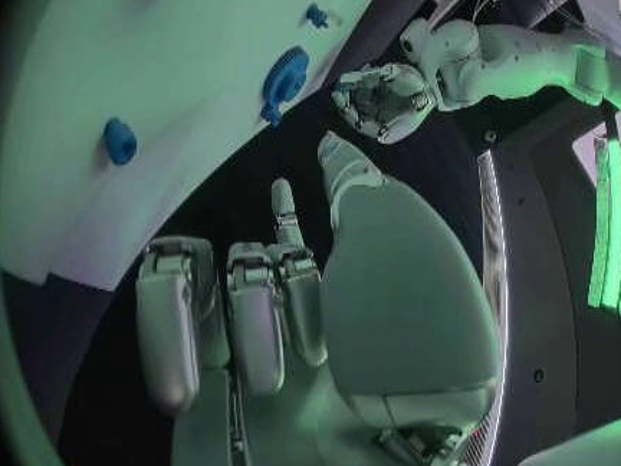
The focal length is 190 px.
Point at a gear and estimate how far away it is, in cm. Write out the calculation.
Location: (282, 82)
Edge pixels: (261, 115), (304, 52)
Size in pixels = √((304 - 261)² + (115 - 52)²) = 76 px
Real size ≈ 7.8 cm
Distance = focal length × real size / size in pixels = 190 × 7.8 / 76 = 19.5 cm
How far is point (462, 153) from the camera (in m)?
1.820
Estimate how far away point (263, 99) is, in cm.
19.6
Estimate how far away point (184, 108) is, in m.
0.098
